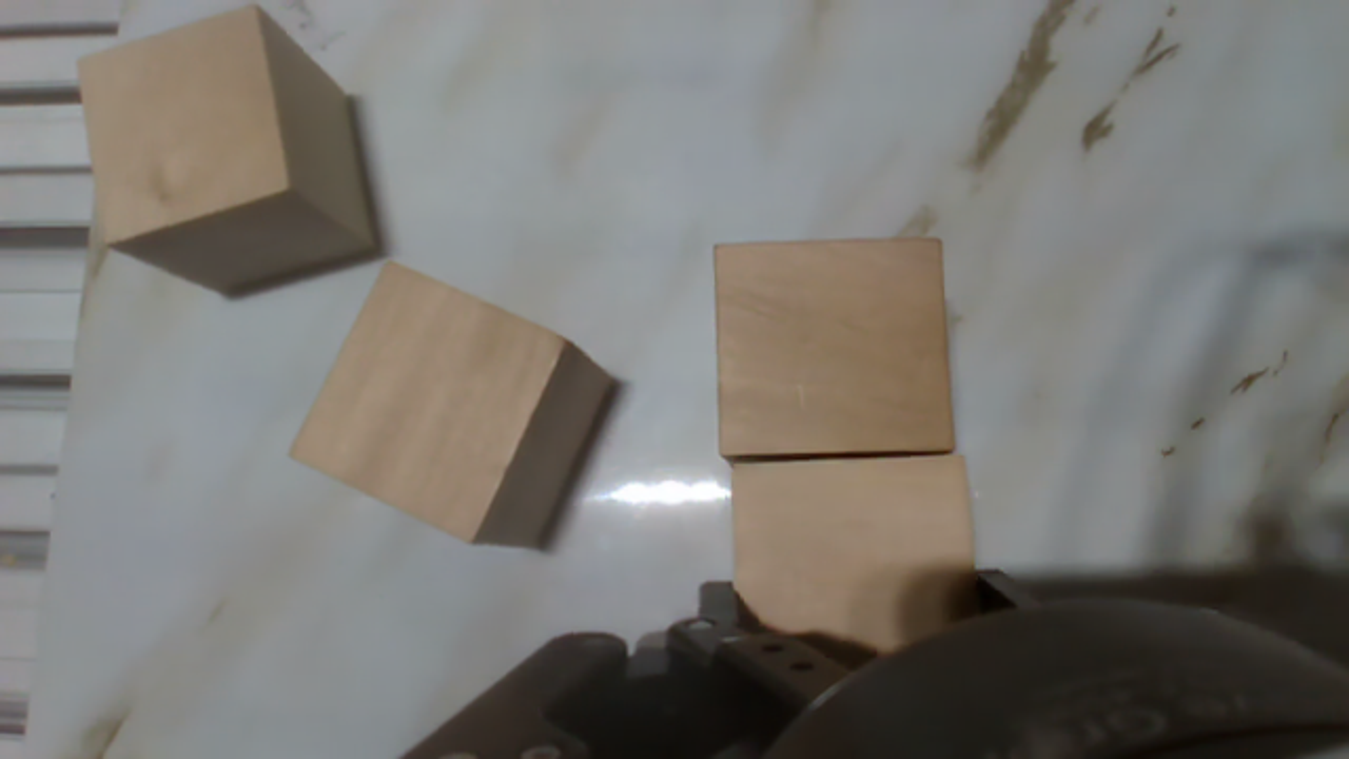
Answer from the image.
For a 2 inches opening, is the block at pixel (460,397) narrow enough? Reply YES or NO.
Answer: NO.
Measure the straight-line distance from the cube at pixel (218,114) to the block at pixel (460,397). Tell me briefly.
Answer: Around 3.7 inches, point to point.
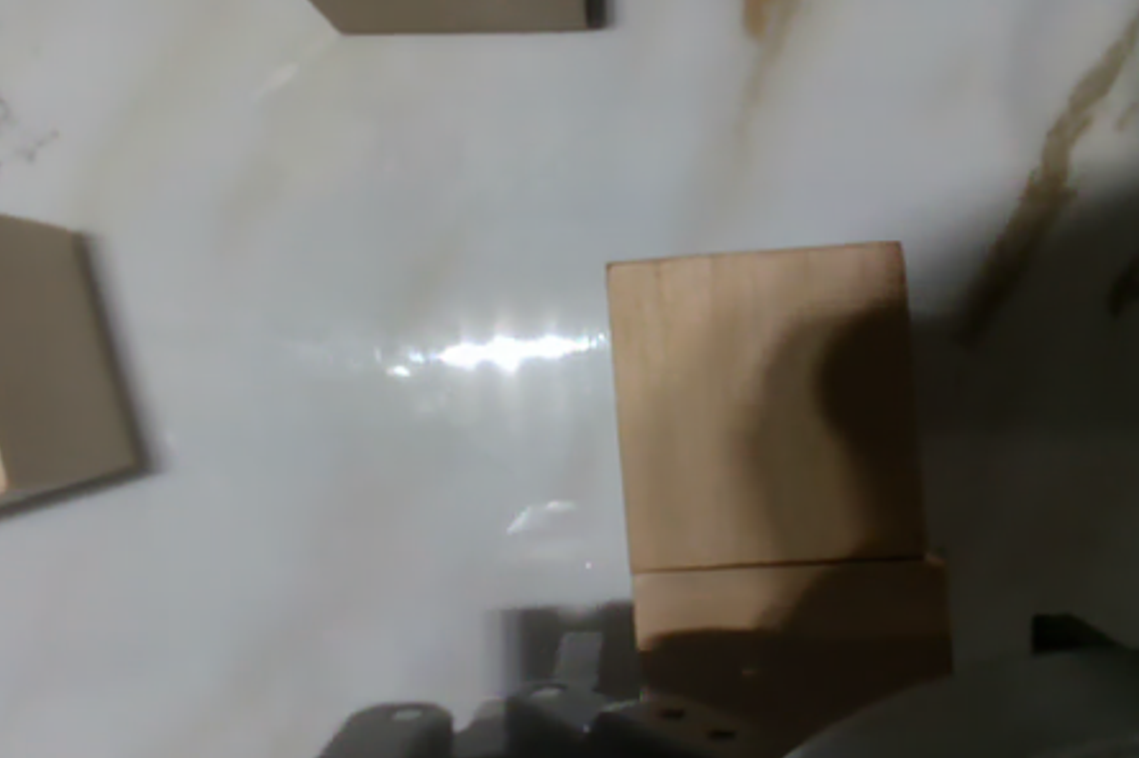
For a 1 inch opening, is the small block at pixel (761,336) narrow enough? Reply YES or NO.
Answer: NO.
